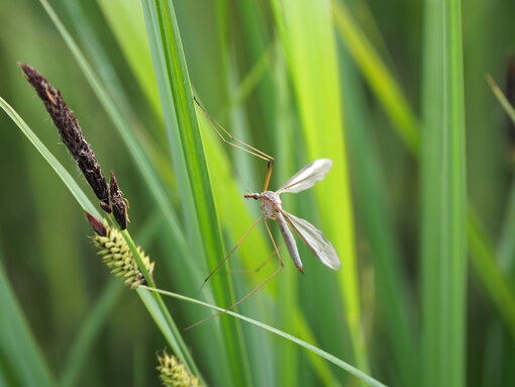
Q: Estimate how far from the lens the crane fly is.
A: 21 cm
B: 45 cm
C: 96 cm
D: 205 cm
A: A
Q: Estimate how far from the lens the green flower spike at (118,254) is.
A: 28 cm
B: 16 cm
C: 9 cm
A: B
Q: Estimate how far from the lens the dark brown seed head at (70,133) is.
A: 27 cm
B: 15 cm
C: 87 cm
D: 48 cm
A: B
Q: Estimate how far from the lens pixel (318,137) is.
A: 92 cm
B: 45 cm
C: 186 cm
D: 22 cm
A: D
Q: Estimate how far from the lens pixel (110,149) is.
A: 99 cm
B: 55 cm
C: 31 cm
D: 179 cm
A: C
